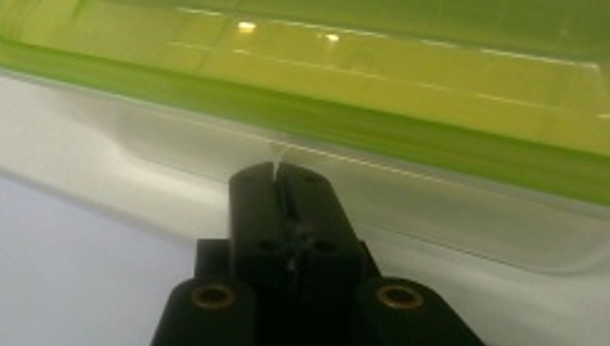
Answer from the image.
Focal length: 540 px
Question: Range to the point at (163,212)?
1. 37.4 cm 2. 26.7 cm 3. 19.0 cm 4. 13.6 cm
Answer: 4

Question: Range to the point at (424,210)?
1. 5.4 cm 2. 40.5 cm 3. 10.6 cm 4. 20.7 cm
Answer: 3

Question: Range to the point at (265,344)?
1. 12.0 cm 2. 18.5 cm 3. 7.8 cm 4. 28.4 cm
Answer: 3

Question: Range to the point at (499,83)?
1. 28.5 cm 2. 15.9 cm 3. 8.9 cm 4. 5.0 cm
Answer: 2

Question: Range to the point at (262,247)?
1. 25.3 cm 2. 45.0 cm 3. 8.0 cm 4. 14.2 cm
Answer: 3

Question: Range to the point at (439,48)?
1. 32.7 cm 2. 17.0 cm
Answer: 2

